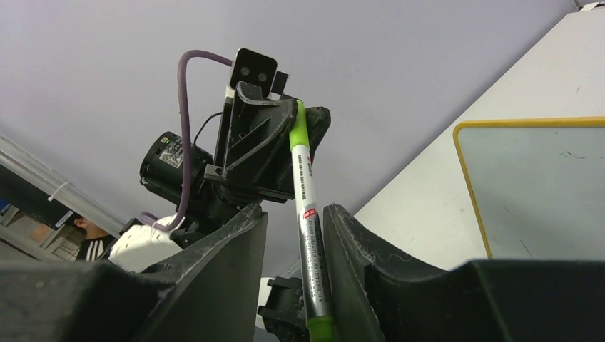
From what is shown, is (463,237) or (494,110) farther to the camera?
(494,110)

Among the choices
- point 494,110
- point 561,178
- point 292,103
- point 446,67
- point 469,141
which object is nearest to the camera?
point 292,103

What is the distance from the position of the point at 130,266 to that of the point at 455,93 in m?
0.721

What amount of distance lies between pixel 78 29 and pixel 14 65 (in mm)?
148

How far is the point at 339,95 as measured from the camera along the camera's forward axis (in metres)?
0.673

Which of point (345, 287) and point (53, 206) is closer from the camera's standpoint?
point (345, 287)

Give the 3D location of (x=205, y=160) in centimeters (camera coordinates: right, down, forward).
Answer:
(-9.6, -1.0, 31.4)

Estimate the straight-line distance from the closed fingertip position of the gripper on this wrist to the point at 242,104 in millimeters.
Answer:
139

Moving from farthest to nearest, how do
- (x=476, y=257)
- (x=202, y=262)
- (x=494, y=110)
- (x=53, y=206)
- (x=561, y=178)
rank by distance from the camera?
(x=53, y=206) → (x=494, y=110) → (x=476, y=257) → (x=561, y=178) → (x=202, y=262)

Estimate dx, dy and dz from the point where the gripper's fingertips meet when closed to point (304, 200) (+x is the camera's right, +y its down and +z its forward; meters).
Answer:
(0.005, -0.004, 0.000)

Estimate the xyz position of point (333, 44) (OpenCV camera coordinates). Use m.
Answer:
(0.068, -0.259, 0.634)

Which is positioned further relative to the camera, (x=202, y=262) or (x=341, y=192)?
(x=341, y=192)

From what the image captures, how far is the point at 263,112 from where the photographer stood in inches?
8.93

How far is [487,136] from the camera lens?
11.18 inches

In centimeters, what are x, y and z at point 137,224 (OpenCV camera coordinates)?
(-27.0, 8.9, 51.0)

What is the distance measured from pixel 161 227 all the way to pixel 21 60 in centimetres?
48.8

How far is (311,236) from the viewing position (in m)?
0.134

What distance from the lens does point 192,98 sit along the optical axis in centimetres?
63.9

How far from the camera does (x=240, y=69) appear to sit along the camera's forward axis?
30.2 centimetres

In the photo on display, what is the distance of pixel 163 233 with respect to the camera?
0.406 meters

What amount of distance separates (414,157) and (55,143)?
800mm

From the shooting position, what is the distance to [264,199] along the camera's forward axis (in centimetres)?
25.5

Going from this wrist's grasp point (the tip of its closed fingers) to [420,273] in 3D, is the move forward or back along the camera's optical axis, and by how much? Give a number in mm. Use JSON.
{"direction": "back", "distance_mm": 83}

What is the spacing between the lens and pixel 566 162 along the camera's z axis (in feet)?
0.747

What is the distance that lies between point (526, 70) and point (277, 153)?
0.661 metres

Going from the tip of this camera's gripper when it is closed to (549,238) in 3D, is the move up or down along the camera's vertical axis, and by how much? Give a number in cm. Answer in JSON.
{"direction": "down", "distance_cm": 4.2}

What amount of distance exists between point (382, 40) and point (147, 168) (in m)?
0.536
